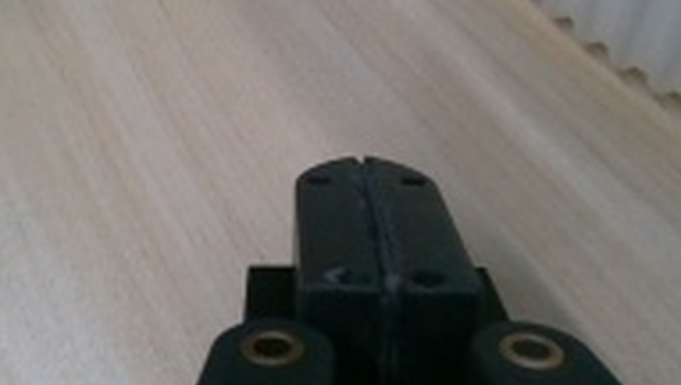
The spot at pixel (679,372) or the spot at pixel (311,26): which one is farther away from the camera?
For the spot at pixel (679,372) versus the spot at pixel (311,26), the deeper object is the spot at pixel (311,26).
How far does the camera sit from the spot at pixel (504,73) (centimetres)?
The distance between the lens and the spot at pixel (504,73) is 14.5 centimetres.
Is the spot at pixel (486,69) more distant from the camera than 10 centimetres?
Yes.
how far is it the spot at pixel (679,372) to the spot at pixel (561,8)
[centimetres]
The real-world distance between the spot at pixel (679,372) and the spot at pixel (561,8) is approximately 6.3 centimetres.
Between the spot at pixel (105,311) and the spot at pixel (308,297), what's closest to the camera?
The spot at pixel (105,311) and the spot at pixel (308,297) differ in depth, and the closer of them is the spot at pixel (308,297).
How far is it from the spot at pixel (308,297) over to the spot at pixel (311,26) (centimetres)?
The estimated distance from the spot at pixel (311,26) to the spot at pixel (308,297) is 8.8 centimetres.
